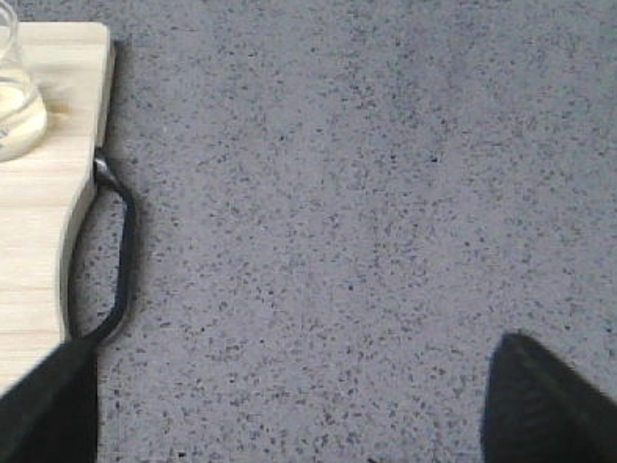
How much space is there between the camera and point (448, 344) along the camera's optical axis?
0.33 meters

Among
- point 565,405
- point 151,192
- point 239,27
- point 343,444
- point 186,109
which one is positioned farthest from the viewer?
point 239,27

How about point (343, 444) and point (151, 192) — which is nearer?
point (343, 444)

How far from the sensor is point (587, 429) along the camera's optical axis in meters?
0.09

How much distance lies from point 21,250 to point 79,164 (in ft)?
0.16

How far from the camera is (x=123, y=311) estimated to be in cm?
32.4

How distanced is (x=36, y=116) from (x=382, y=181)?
0.16 meters

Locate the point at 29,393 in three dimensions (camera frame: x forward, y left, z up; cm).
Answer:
(9.6, 3.4, -2.0)

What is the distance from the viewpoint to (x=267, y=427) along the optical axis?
12.15 inches

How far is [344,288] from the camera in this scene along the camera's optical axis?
1.124 ft

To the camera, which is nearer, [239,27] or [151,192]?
[151,192]

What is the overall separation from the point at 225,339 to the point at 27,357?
0.08 meters

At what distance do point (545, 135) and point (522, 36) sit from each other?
0.07 m

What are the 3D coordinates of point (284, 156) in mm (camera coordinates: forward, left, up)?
(380, 12, 38)

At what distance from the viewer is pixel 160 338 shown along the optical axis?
1.072 ft

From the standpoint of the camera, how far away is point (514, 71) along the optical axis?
41.7 centimetres

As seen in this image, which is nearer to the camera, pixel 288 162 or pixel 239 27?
pixel 288 162

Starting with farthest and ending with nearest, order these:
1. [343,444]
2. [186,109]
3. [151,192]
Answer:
1. [186,109]
2. [151,192]
3. [343,444]

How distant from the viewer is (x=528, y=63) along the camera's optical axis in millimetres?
420

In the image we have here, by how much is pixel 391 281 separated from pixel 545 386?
9.78 inches

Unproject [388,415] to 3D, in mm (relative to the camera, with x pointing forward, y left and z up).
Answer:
(313, -32, -73)

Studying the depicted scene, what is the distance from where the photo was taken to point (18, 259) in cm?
32.4

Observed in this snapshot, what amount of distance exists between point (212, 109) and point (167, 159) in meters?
0.04
